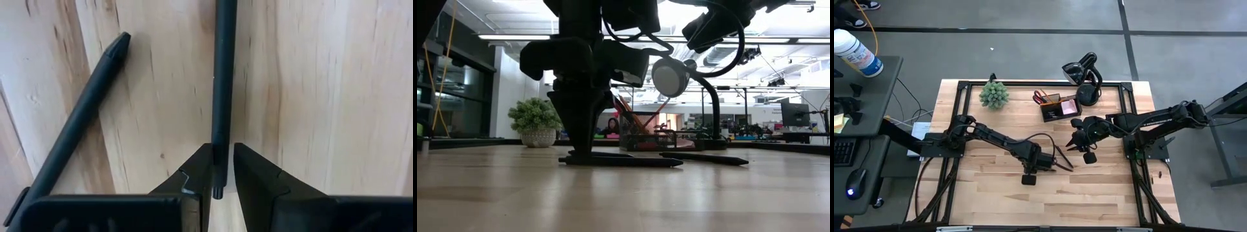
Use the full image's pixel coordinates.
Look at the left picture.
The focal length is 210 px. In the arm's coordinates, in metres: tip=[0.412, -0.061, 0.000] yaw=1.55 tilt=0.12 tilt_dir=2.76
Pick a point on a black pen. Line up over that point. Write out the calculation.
Black pen: pixel (222, 76)
Where the gripper would land: (227, 154)
Error right in the image ≈ -0.004 m
Error up in the image ≈ 0.040 m
Image right, in the arm's axes = (cos(yaw), sin(yaw)) = (cos(1.55), sin(1.55)) = (0.021, 1.000)
Image up, in the arm's axes = (-sin(yaw), cos(yaw)) = (-1.000, 0.021)
Move = error right × image right + error up × image up = -0.004 × (0.021, 1.000) + 0.040 × (-1.000, 0.021) = (-0.040, -0.003) m
Goal = tip + move = (0.412, -0.061) + (-0.040, -0.003) = (0.372, -0.064) m
Length of the move = √((-0.040)² + (-0.003)²) = 0.040 m
Lined up before the move (within 0.02 m)? 0.040 ≥ 0.02, so no
